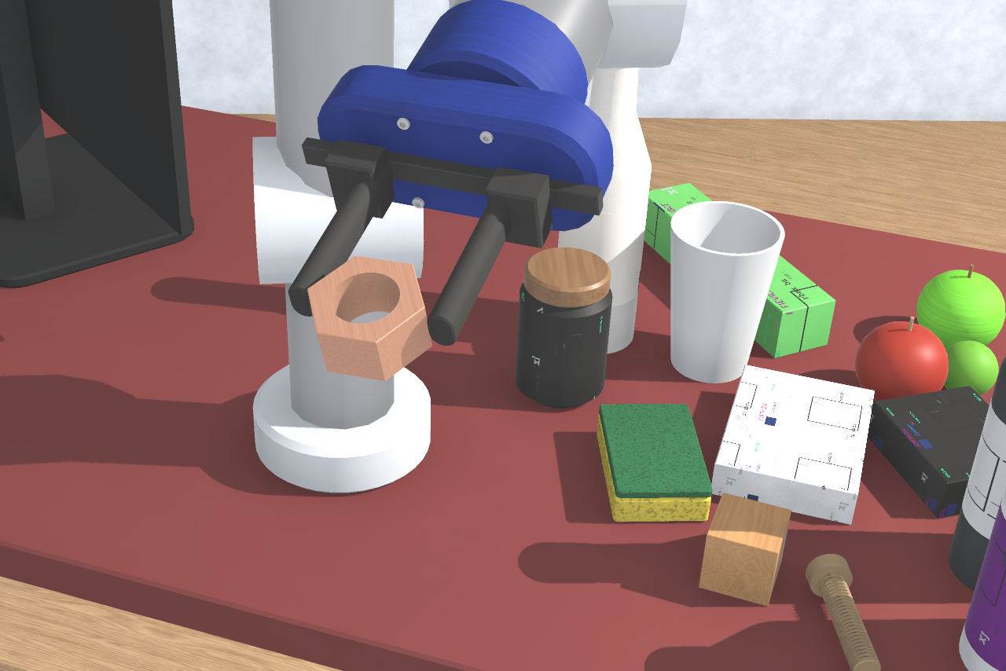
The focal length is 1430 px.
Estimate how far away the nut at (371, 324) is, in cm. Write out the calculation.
Real span ~ 4.7 cm
Edge pixels: (357, 256), (383, 380)
Apparent span = sqrt((383 - 357)**2 + (380 - 256)**2) = 127 px
Depth = focal length * real span / apparent span = 1430 * 4.7 / 127 = 52.9 cm
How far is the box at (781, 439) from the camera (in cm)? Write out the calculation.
Real span ~ 8.7 cm
Edge pixels: (726, 427), (863, 458)
Apparent span = sqrt((863 - 726)**2 + (458 - 427)**2) = 140 px
Depth = focal length * real span / apparent span = 1430 * 8.7 / 140 = 88.9 cm
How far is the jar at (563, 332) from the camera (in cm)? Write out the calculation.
Real span ~ 10.8 cm
Edge pixels: (559, 408), (568, 247)
Apparent span = sqrt((568 - 559)**2 + (408 - 247)**2) = 161 px
Depth = focal length * real span / apparent span = 1430 * 10.8 / 161 = 95.9 cm
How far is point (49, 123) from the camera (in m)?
1.31
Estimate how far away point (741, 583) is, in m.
0.81
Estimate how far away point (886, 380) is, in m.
0.96
